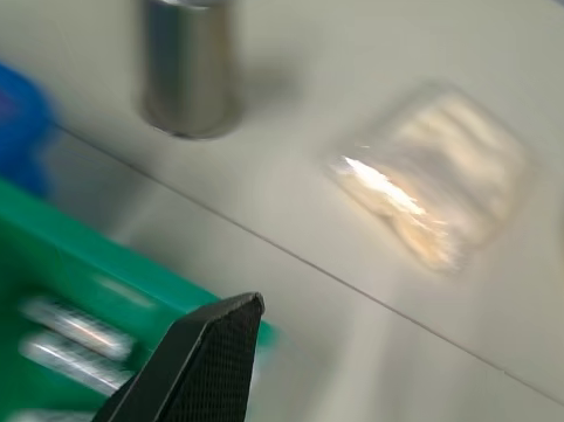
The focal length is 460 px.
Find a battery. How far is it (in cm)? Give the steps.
Pixel: (75, 324)
Edge pixels: (25, 300), (130, 352)
Size in pixels = sqrt((130 - 25)^2 + (352 - 300)^2) = 117 px
True size: about 5.2 cm
Distance from the camera = focal length * true size / size in pixels = 460 * 5.2 / 117 = 20.4 cm
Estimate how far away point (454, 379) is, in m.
0.277
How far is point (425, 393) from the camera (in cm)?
26.6
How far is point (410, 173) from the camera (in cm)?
30.2
